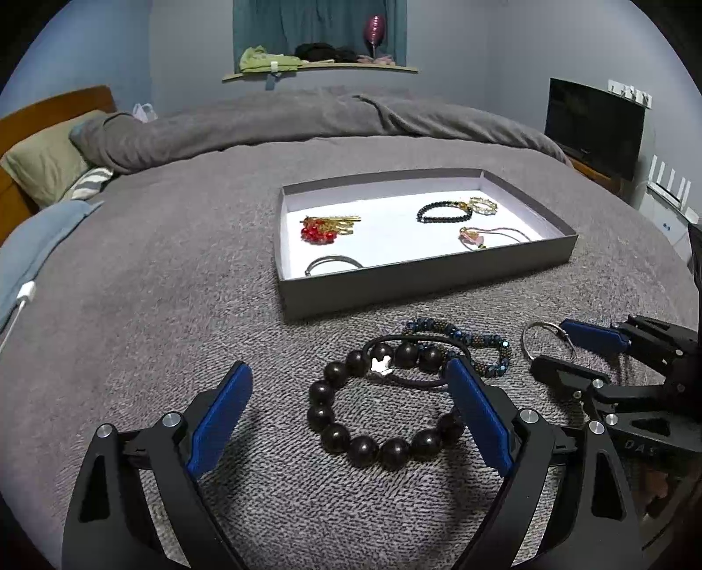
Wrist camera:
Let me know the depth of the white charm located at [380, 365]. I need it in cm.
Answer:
roughly 14.6 centimetres
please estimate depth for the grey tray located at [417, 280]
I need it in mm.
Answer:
roughly 186 millimetres
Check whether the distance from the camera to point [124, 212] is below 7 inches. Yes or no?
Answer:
no
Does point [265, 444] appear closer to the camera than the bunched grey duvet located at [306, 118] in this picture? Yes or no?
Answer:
yes
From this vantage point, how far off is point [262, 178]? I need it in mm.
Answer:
roughly 423 millimetres
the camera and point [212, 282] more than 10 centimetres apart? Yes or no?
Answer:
yes
